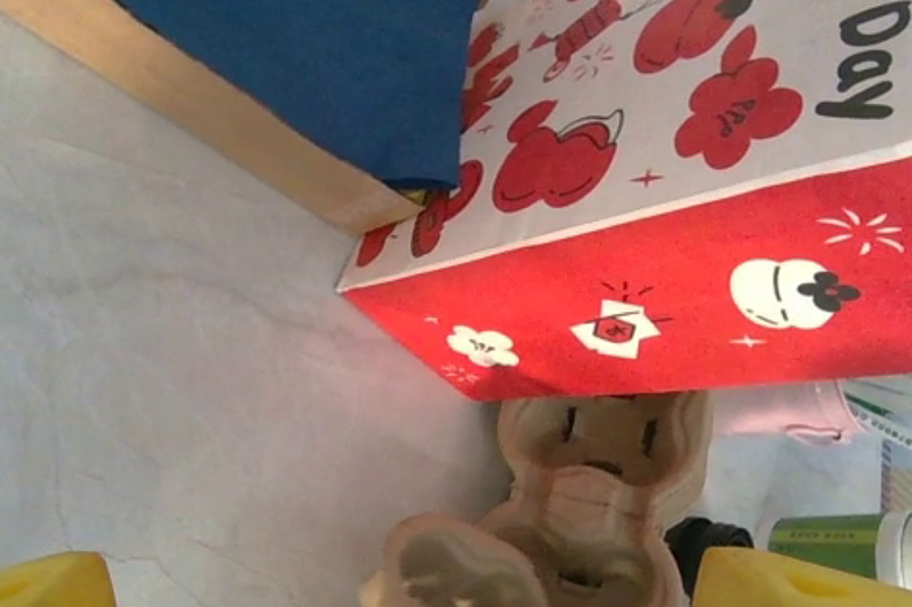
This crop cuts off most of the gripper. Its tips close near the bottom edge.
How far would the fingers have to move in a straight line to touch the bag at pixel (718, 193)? roughly 19.0 cm
